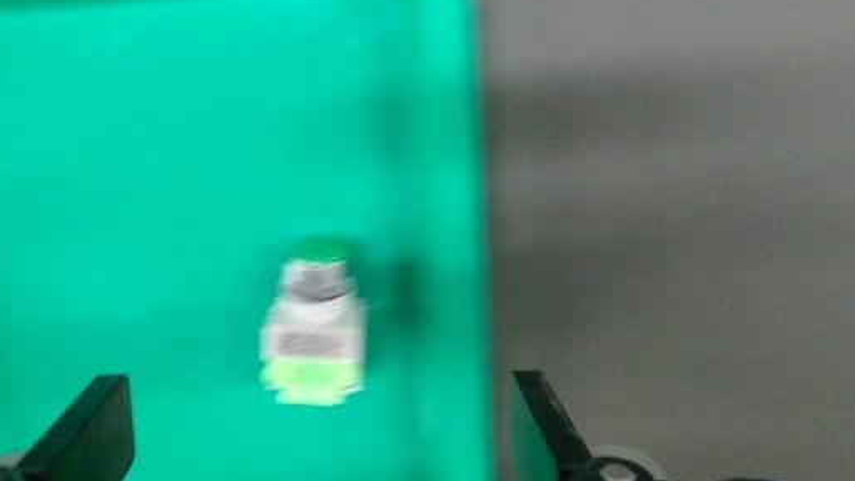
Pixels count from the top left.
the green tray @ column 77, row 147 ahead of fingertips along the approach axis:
11.3 centimeters.
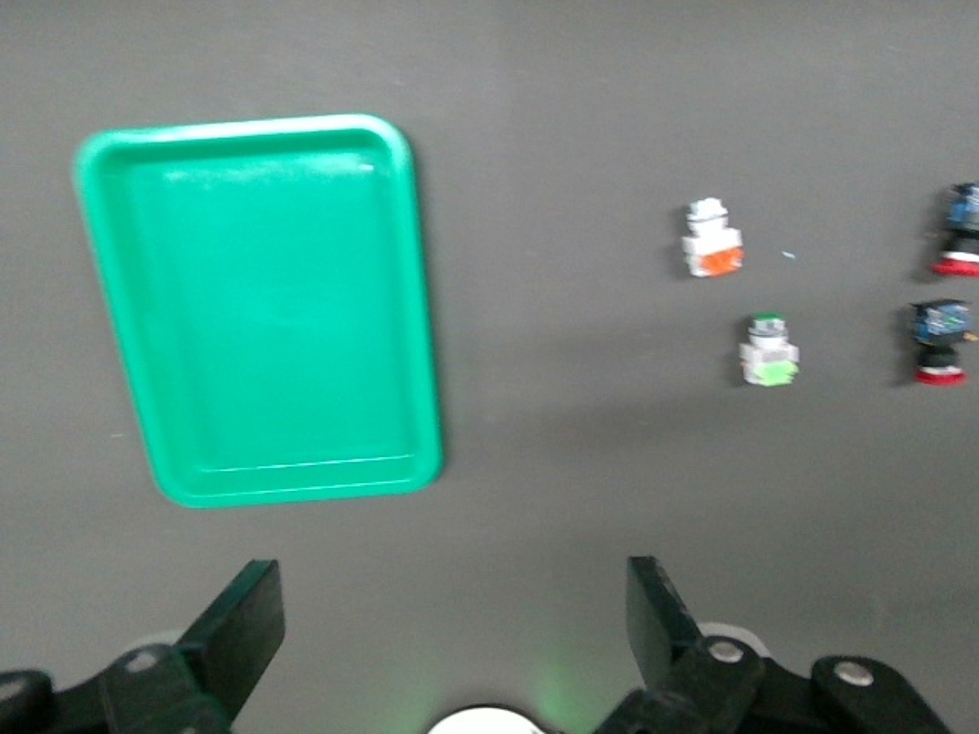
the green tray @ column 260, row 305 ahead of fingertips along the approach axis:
37.5 centimeters.
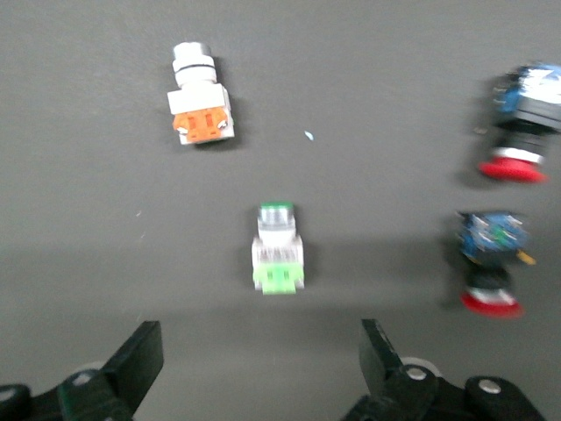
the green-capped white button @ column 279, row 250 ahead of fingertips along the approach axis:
8.0 centimeters.
